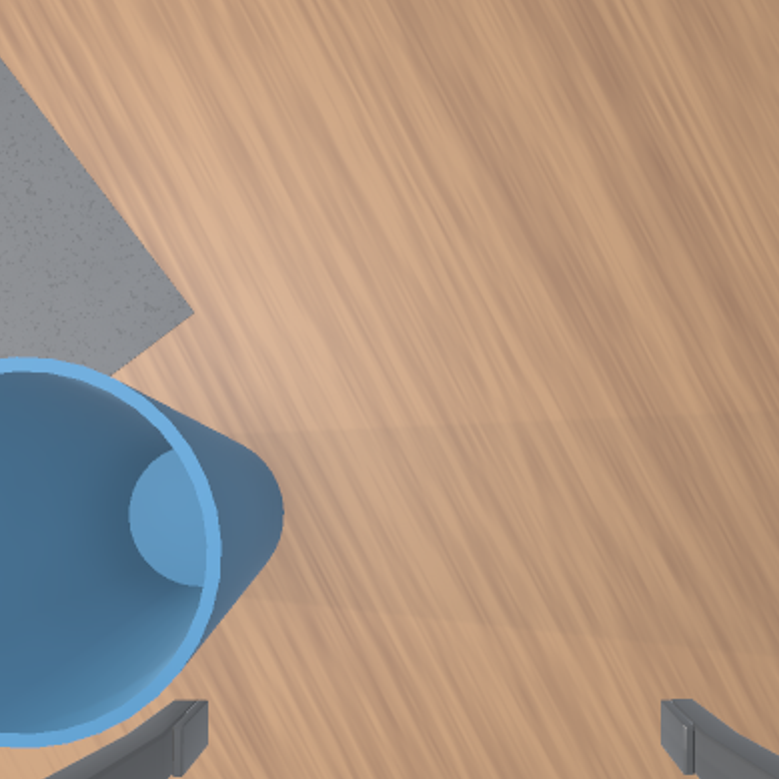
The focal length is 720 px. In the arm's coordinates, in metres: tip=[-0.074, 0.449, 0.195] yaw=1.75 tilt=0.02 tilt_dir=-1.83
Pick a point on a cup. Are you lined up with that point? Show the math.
Cup: at (41, 549)
Going straight down, the gripper lands at: (441, 618)
Offset right in the picture: about -0.115 m
Offset up in the picture: about 0.031 m
Picture right, in the arm's axes = (cos(yaw), sin(yaw)) = (cos(1.75), sin(1.75)) = (-0.178, 0.984)
Picture up, in the arm's axes = (-sin(yaw), cos(yaw)) = (-0.984, -0.178)
Move = offset right * picture right + offset up * picture up = -0.115 * (-0.178, 0.984) + 0.031 * (-0.984, -0.178) = (-0.010, -0.119) m
Target = tip + move = (-0.074, 0.449) + (-0.010, -0.119) = (-0.084, 0.330) m
Length of the move = sqrt((-0.010)^2 + (-0.119)^2) = 0.119 m
Lined up (within 0.02 m)? 0.119 >= 0.02, so no
